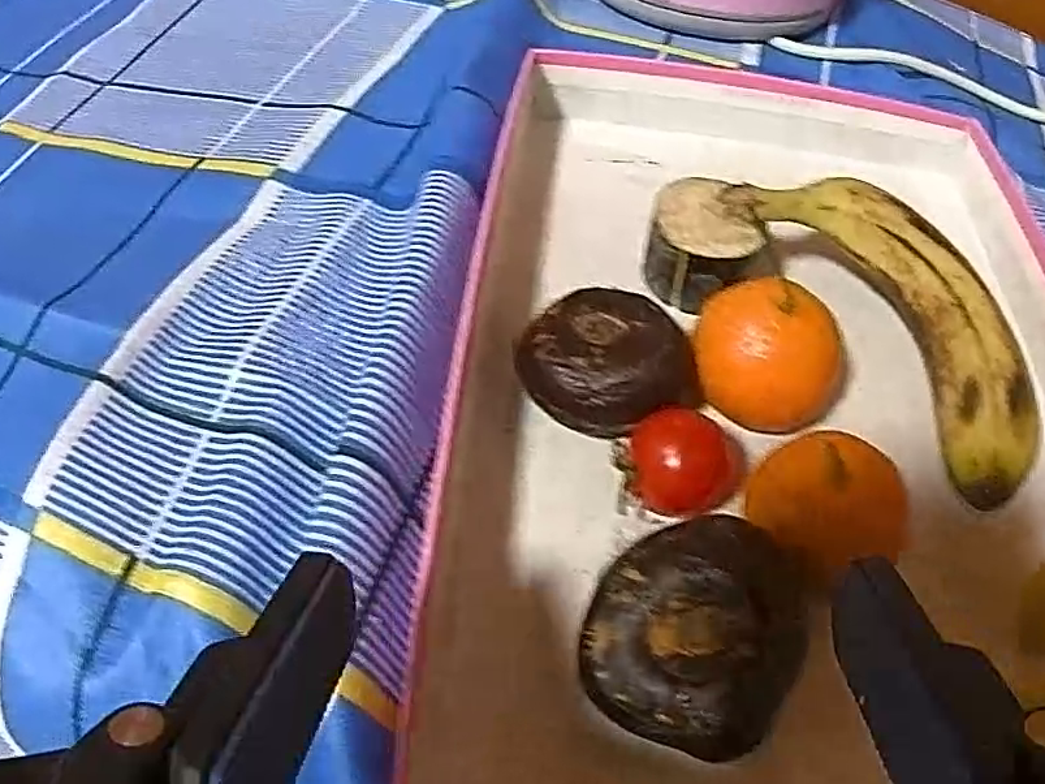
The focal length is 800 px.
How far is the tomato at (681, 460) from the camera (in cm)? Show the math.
Actual size ≈ 2.5 cm
Opposite edges: (656, 512), (704, 415)
Apparent size = √((704 − 656)² + (512 − 415)²) = 108 px
Depth = focal length × actual size / apparent size = 800 × 2.5 / 108 = 18.5 cm
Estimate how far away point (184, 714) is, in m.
0.073
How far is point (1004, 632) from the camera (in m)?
0.177
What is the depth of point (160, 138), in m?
0.285
